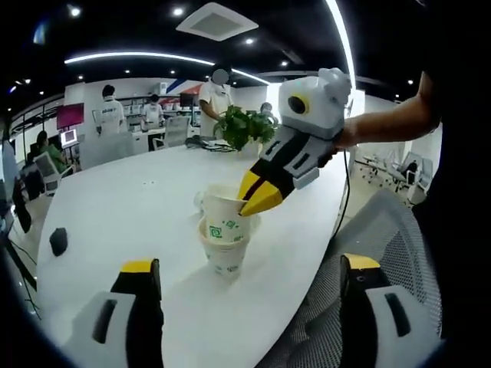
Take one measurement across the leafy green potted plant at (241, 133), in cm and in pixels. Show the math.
Real span ~ 25.0 cm
Endpoints: (234, 149), (253, 110)
Span in pixels = sqrt((253 - 234)**2 + (149 - 110)**2) = 43 px
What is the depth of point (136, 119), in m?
3.913
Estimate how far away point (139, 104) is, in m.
3.825
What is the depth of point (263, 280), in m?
0.235
